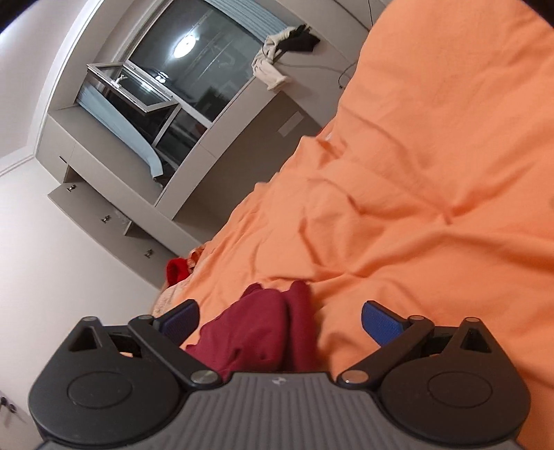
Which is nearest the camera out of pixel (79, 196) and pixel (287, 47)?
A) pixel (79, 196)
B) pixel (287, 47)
B)

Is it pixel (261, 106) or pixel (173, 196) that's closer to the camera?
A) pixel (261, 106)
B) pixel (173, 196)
A)

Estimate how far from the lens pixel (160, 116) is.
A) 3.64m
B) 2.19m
B)

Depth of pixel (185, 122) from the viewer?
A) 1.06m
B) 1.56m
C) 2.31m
C)

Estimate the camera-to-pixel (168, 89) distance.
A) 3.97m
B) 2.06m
B)

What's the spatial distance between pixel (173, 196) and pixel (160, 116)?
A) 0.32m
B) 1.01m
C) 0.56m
B)

